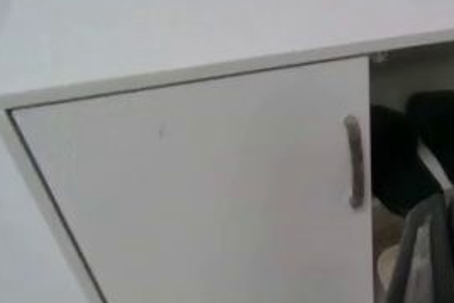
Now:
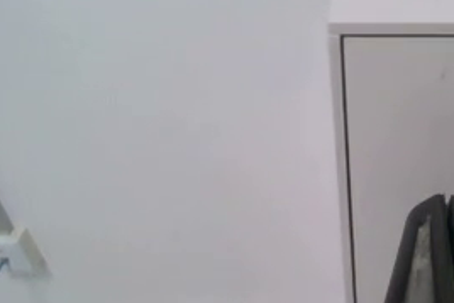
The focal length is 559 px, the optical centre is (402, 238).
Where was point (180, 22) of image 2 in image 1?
out of view
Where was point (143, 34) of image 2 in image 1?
out of view
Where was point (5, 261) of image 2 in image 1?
out of view
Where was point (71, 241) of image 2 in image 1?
out of view
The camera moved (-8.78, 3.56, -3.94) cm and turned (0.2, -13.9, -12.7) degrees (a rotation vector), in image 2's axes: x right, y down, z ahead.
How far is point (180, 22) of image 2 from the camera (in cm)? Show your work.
Match in image 1: out of view, so can't triangulate
Depth by eye ~ 70.7 cm
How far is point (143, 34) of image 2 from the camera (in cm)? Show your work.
Match in image 1: out of view, so can't triangulate
Depth by eye ~ 71.4 cm
